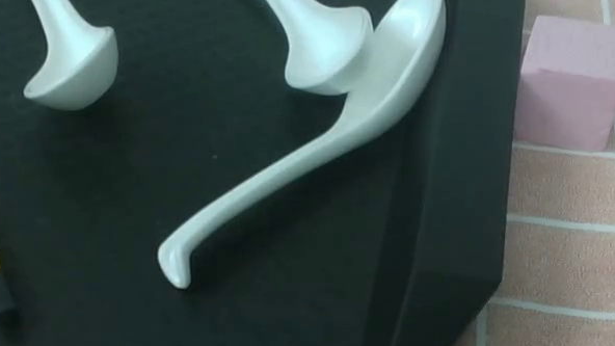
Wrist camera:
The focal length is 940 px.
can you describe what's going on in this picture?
some white spoons with curved handles are lying on a dark, flat surface. off to the right there's a pink block sitting on a tan surface with pale lines across it. a bit of something dark also pokes in at the left edge.
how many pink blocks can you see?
just one
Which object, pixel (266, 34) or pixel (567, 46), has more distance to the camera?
Pixel (266, 34).
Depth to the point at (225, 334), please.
29.8 centimeters.
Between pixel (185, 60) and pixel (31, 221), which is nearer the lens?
Pretty sure it's pixel (31, 221).
